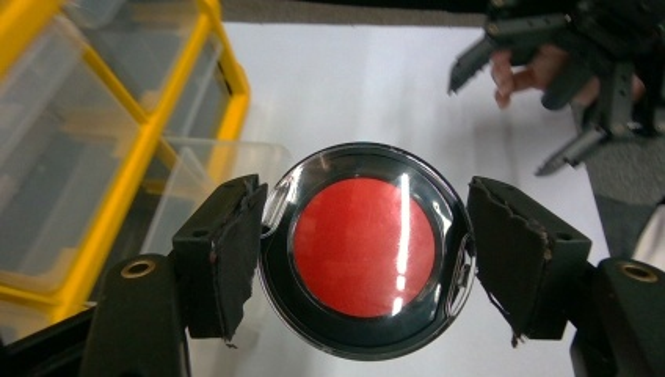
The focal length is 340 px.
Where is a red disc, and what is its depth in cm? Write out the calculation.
Position in the image: (363, 237)
Opposite edges: (293, 249), (433, 245)
Apparent size = √((433 - 293)² + (249 - 245)²) = 140 px
True size ≈ 3.3 cm
Depth = focal length × true size / apparent size = 340 × 3.3 / 140 = 8.0 cm
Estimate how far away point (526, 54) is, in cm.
26.1
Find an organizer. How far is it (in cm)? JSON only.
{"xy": [123, 76], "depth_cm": 21.0}
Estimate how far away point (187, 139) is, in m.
0.246
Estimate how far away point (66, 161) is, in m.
0.180
